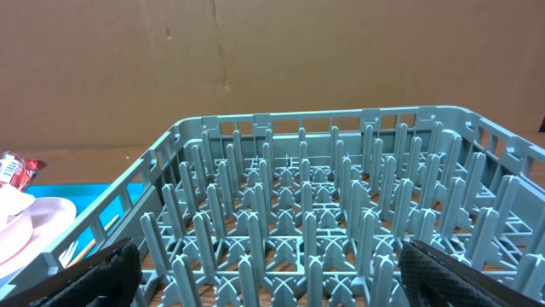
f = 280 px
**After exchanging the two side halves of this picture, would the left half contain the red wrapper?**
No.

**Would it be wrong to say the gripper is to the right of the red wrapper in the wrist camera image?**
No.

